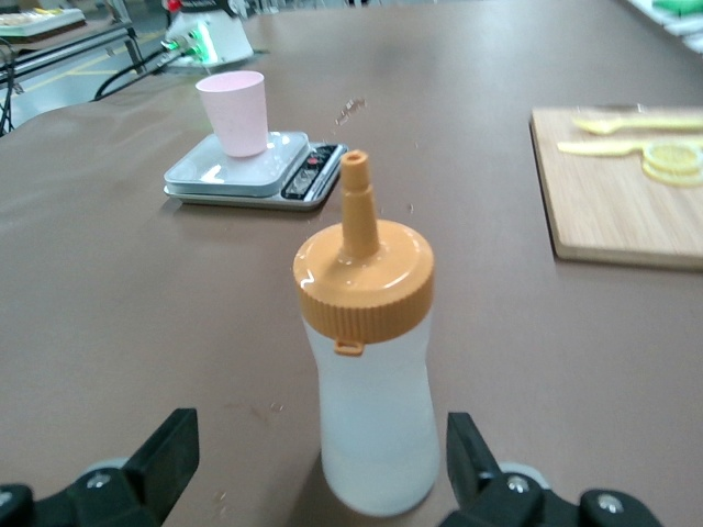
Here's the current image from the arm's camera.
In the comparison between the cup near x=233, y=109 and the bottle near x=374, y=373, the closer to the camera is the bottle.
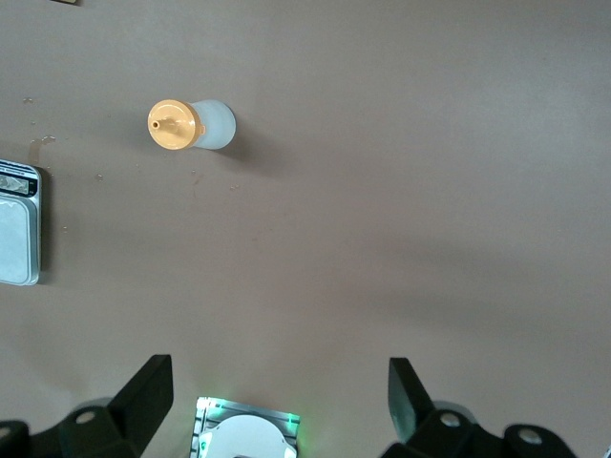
In the comparison between pixel x=458, y=380 and the sauce bottle near x=194, y=126, the closer to the camera is the sauce bottle near x=194, y=126.
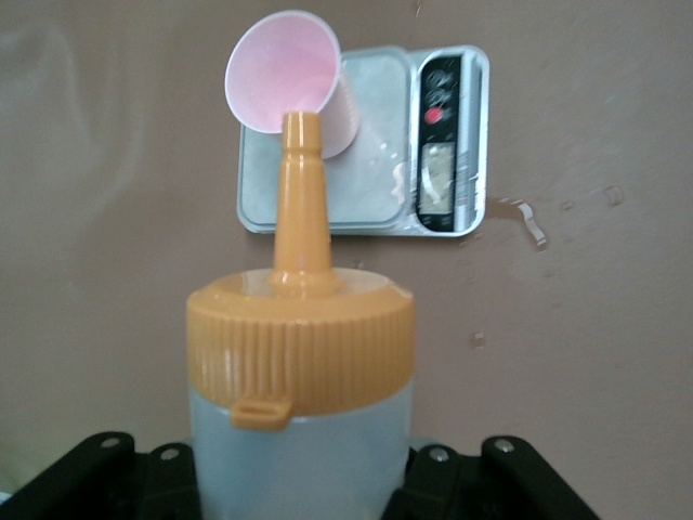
In the comparison between pixel x=625, y=186 and the sauce bottle near x=300, y=434, the closer to the camera is the sauce bottle near x=300, y=434.
